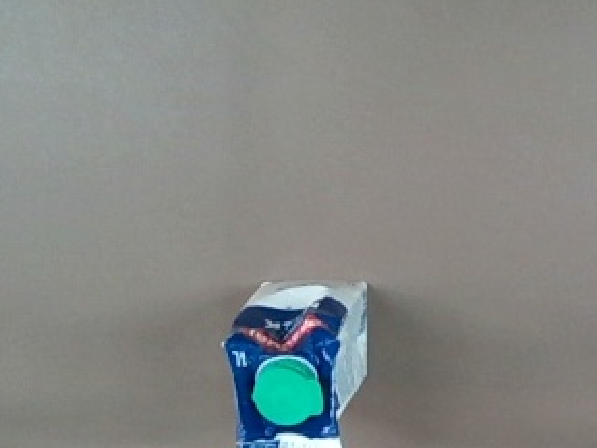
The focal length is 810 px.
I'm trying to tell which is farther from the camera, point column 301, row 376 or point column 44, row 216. Point column 44, row 216.
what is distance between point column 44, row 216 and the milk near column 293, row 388 0.277 meters.
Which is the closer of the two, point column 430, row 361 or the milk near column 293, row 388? The milk near column 293, row 388.
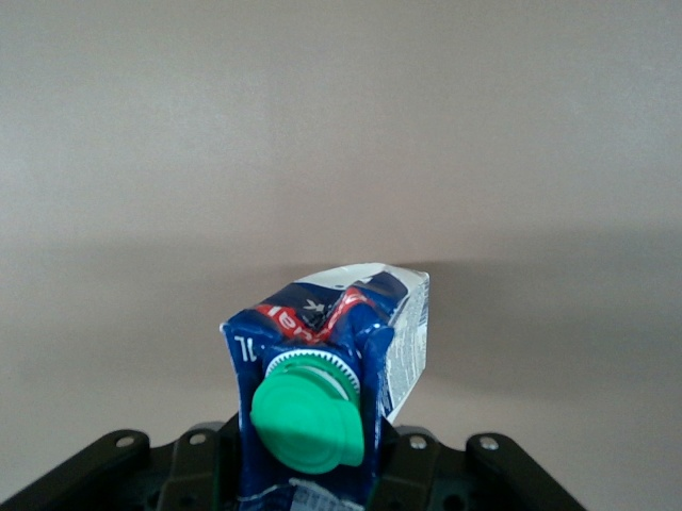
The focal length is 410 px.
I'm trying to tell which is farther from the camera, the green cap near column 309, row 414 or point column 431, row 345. Point column 431, row 345.
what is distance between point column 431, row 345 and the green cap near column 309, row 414 0.215 meters.
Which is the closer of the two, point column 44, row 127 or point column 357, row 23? Point column 357, row 23.
